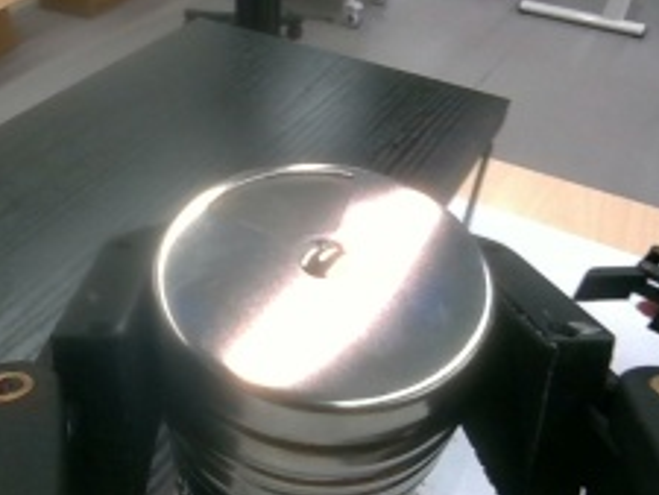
- Locate the steel canister and estimate the distance from the camera (feet).
- 320,344, 0.2 feet
